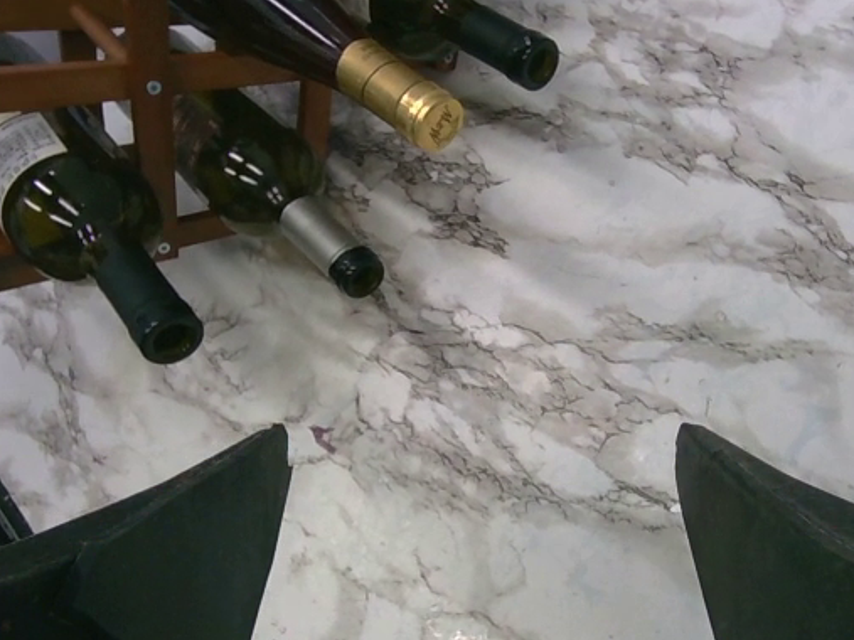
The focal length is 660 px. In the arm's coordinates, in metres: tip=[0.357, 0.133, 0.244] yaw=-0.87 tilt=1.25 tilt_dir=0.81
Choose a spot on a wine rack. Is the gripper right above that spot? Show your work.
Wine rack: pixel (138, 71)
Going straight down, the gripper lands at: (637, 536)
Error right in the image: about -0.220 m
Error up in the image: about 0.237 m
Image right, in the arm's axes = (cos(yaw), sin(yaw)) = (cos(-0.87), sin(-0.87)) = (0.645, -0.764)
Image up, in the arm's axes = (-sin(yaw), cos(yaw)) = (0.764, 0.645)
Move = error right * image right + error up * image up = -0.220 * (0.645, -0.764) + 0.237 * (0.764, 0.645) = (0.039, 0.321) m
New position = tip + move = (0.357, 0.133) + (0.039, 0.321) = (0.396, 0.454) m
Length of the move = sqrt(0.039^2 + 0.321^2) = 0.323 m
Lined up (within 0.02 m)? 0.323 >= 0.02, so no
